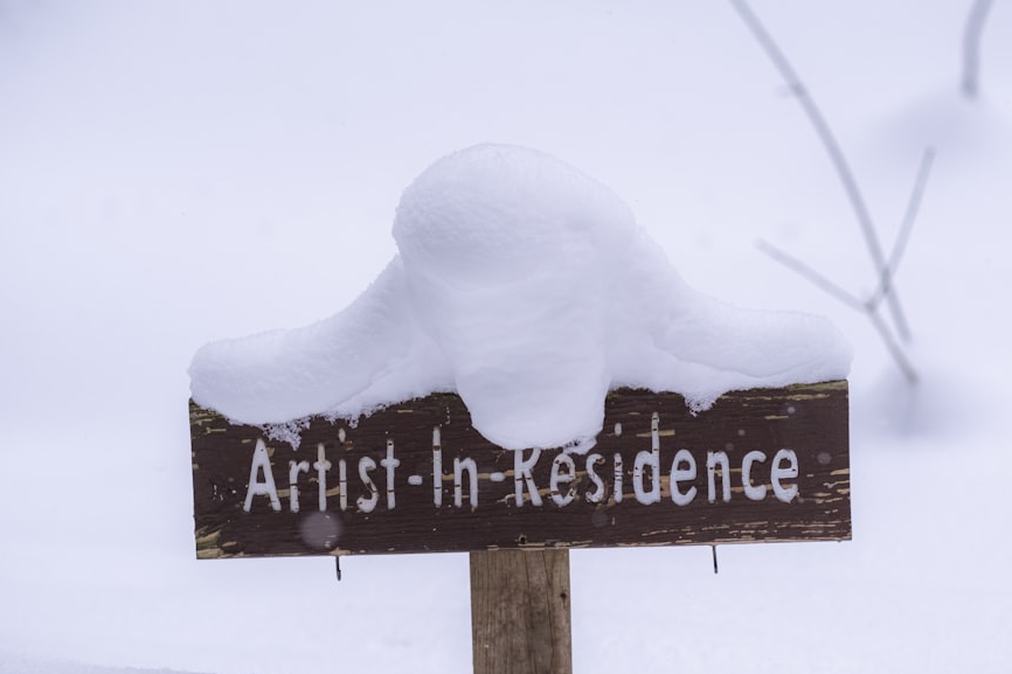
Operator: what length is the snow-covered sign at pixel (x=522, y=393)
Answer in a sentence.
Robot: Tip to tip, the snow-covered sign at pixel (x=522, y=393) measures about 57.6 cm.
Operator: how long is the snow cap on top of sign at pixel (x=517, y=318) actually, not in the image
Answer in a sentence.
Robot: The span of the snow cap on top of sign at pixel (x=517, y=318) along its longest direction is 53.6 cm.
Operator: What's the distance to the snow-covered sign at pixel (x=522, y=393) from the camera position? Answer in a sentence.
Robot: The picture puts the snow-covered sign at pixel (x=522, y=393) at a depth of 102.3 cm.
Operator: How long does the brown wooden sign board measure from end to end? Answer in a sentence.
Robot: Judging from the image, the brown wooden sign board is about 58.4 cm long.
